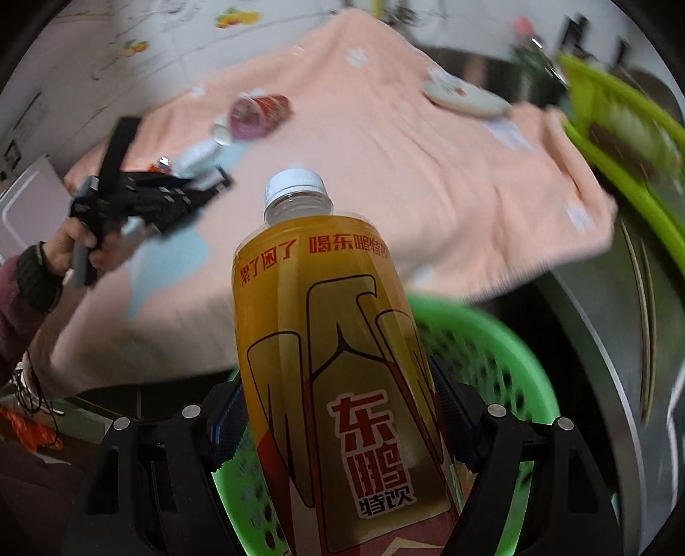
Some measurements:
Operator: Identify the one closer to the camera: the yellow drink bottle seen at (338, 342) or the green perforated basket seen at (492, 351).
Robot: yellow drink bottle
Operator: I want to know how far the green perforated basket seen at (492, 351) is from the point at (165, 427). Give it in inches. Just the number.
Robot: 8.9
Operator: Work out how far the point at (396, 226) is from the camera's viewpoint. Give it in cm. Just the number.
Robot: 21.4
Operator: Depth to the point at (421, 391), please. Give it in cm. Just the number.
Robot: 7.7
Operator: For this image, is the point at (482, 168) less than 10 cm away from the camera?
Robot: no
